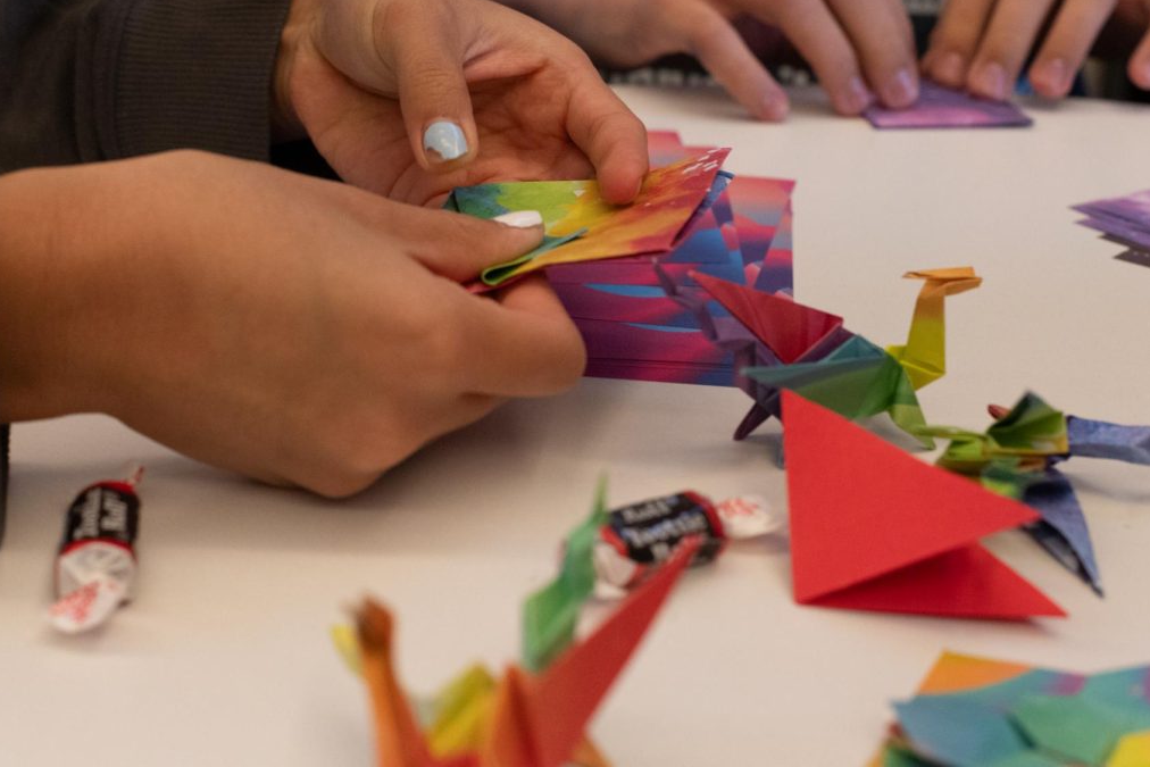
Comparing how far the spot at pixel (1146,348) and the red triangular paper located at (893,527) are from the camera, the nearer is the red triangular paper located at (893,527).
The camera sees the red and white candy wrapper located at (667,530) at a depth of fifty-five centimetres.
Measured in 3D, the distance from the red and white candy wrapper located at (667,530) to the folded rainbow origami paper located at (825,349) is ten centimetres.
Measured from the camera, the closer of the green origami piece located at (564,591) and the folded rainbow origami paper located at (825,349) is the green origami piece.
